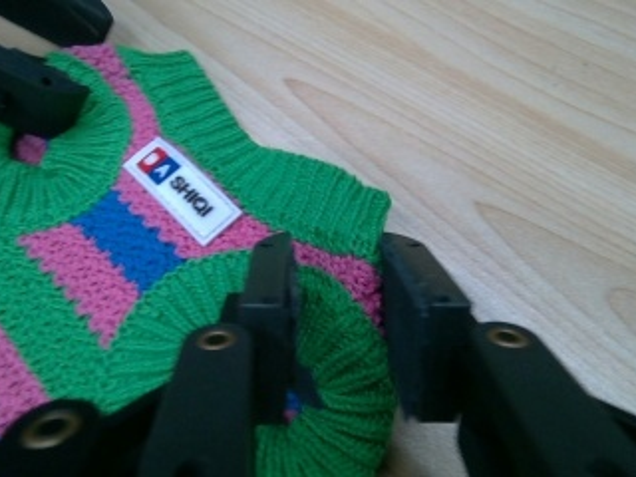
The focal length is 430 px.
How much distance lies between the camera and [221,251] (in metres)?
0.094

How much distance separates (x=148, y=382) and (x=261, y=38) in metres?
0.130

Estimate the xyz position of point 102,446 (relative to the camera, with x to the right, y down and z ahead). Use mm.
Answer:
(-27, 26, 53)

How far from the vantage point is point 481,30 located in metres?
0.160

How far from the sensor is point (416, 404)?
0.072 meters

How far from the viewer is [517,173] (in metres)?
0.133

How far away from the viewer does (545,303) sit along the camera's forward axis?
4.54 inches

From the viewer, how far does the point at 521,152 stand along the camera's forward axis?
0.446 ft

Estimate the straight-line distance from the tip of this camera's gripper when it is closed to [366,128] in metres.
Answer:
0.052

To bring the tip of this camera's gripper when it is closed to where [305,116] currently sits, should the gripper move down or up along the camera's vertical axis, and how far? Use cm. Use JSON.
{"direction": "up", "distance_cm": 4.7}

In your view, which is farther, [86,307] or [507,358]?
[86,307]

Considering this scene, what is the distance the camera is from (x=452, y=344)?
0.228 feet

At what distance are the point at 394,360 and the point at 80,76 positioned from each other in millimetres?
135

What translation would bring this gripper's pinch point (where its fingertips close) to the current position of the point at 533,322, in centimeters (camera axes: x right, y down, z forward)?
(5.1, 1.5, 0.1)

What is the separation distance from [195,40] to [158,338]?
0.122 meters

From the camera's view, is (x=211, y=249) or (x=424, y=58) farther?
(x=424, y=58)

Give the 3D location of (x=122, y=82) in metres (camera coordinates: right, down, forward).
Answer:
(-0.065, -0.052, 0.140)

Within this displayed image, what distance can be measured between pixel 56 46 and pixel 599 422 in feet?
0.643

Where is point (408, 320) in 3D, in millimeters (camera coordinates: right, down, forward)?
(15, 14, 73)

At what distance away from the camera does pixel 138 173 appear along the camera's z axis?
0.124 meters

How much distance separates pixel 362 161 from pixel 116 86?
0.277ft

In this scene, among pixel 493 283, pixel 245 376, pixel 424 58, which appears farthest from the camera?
pixel 424 58

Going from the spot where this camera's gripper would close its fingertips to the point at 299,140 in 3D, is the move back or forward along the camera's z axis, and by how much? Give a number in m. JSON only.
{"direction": "forward", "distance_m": 0.027}

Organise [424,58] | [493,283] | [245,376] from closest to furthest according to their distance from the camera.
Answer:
[245,376] → [493,283] → [424,58]

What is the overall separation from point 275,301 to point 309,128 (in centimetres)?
8.6

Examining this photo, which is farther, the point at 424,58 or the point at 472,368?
the point at 424,58

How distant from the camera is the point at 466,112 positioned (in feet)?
0.470
